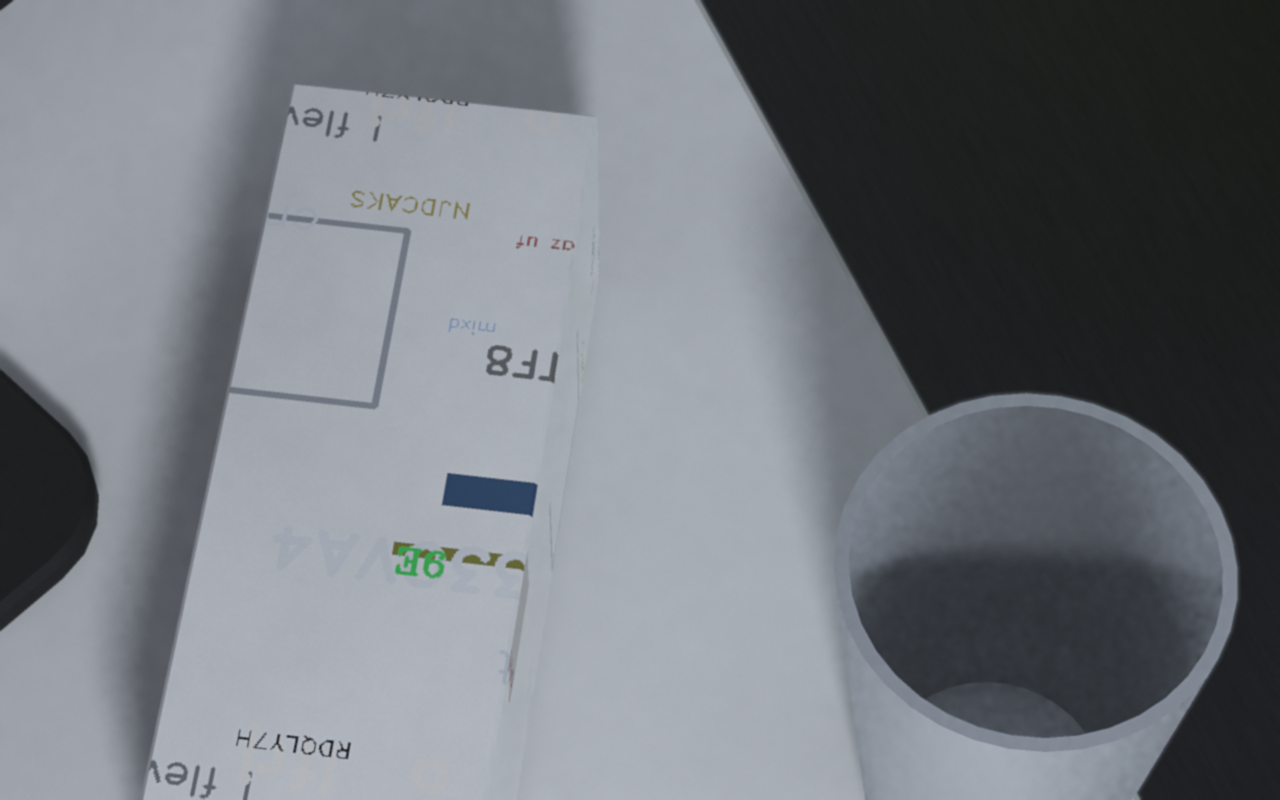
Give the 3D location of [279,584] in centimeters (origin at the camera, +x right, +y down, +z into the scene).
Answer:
(-7.7, 3.9, 79.6)

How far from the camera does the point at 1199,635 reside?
0.768 metres

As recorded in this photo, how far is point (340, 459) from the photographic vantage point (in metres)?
0.812

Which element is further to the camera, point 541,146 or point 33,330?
point 33,330

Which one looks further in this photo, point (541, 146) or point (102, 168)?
point (102, 168)

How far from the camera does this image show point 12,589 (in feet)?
2.832

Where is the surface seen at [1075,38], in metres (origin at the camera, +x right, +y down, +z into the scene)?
(0.201, -0.167, 1.732)

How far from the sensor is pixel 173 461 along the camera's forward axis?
0.892 metres

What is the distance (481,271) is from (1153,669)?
172 mm

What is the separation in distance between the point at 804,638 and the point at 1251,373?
809 mm

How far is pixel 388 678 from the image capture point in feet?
2.577

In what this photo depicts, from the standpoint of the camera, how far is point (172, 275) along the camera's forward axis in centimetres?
91.8

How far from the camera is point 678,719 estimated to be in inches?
33.79

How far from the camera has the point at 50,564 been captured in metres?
0.867

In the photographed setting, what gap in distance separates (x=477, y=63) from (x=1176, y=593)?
258 millimetres

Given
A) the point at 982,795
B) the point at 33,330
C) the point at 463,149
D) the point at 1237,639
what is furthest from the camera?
the point at 1237,639

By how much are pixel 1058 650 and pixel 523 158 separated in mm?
164
